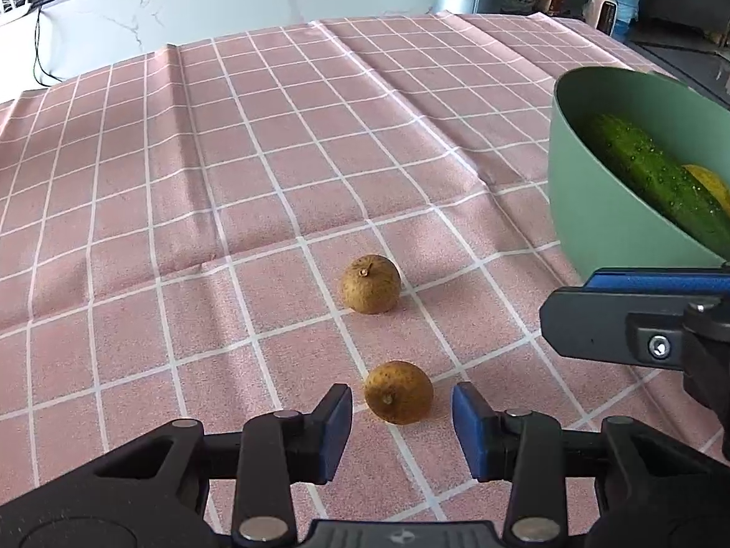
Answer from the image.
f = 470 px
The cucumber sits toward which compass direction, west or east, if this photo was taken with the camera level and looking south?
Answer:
west
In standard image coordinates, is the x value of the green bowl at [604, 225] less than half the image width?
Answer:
no
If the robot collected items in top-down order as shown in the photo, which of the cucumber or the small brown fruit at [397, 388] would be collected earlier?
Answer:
the cucumber
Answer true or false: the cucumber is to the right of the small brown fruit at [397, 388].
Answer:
true
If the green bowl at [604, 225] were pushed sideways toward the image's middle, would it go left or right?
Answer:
left
